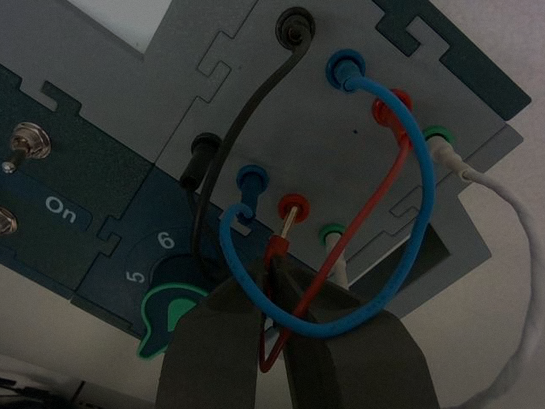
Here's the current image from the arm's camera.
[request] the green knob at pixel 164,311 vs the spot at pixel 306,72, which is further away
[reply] the green knob at pixel 164,311
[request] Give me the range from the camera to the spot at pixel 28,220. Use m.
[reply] 0.172 m
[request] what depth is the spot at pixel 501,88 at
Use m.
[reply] 0.133 m
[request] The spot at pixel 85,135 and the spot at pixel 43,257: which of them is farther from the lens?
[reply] the spot at pixel 43,257
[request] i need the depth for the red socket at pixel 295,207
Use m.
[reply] 0.158 m
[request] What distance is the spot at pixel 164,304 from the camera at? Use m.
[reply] 0.168 m
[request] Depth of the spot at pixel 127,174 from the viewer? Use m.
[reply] 0.157 m
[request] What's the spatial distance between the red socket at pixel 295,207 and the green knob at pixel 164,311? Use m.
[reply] 0.080 m
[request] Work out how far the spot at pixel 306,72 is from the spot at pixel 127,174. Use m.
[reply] 0.088 m
